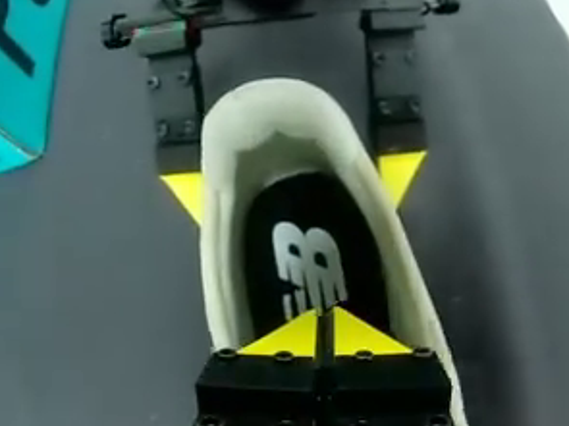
### Which of the two, the point at (205, 58) or the point at (485, 363), is further from the camera?
point at (205, 58)

### does the point at (282, 8) sit closer to the lens than the dark insole @ (307, 253) does
Return a boolean.
True

### between the point at (53, 184) and the point at (392, 53) which is further from camera
point at (53, 184)

### Give me the range from the camera to the point at (276, 245). Answer in centimeters. Leave out the unit.
18.2

